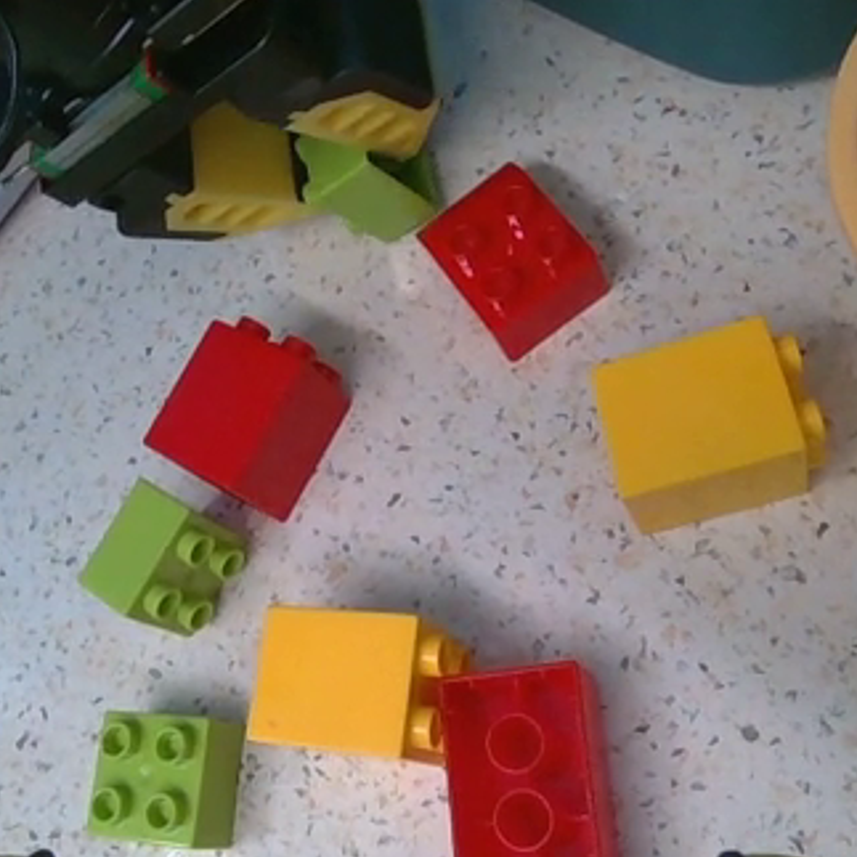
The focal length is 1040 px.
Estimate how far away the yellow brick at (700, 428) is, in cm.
21.4
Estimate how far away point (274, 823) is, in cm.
26.3
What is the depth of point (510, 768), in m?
0.222
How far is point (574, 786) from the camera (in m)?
0.216
